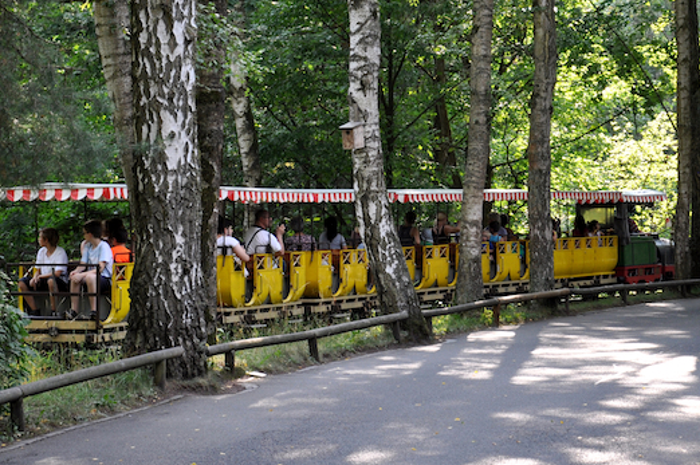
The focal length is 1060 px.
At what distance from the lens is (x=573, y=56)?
3092cm

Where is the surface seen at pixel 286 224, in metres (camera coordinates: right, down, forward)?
(-1.40, -0.18, 23.70)

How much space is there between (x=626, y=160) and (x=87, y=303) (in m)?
39.9

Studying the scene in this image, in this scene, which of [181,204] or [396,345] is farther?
[396,345]

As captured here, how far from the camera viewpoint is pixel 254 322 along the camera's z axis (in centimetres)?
1906

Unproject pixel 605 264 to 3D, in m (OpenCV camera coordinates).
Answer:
(7.09, 0.90, 29.12)

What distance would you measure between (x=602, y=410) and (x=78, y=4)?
62.1ft

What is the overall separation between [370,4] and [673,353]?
7341mm

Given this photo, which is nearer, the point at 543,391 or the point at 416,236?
the point at 543,391

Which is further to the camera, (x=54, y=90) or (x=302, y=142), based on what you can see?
(x=302, y=142)

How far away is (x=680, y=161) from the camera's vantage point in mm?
26555

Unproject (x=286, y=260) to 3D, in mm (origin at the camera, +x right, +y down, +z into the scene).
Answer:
(-1166, 518, 19692)

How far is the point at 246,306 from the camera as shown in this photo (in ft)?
61.2

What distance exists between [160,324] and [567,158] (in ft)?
107

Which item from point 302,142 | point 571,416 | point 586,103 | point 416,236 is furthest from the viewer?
point 586,103

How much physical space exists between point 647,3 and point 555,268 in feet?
35.7

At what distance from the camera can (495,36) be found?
31.1m

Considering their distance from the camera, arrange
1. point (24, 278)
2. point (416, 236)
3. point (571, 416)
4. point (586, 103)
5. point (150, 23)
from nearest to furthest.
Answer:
point (571, 416) → point (150, 23) → point (24, 278) → point (416, 236) → point (586, 103)

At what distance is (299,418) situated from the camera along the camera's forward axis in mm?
10194

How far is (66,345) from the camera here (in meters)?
15.8

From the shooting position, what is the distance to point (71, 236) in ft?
85.1

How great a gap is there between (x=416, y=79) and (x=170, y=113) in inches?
767

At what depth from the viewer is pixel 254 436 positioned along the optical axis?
9349mm
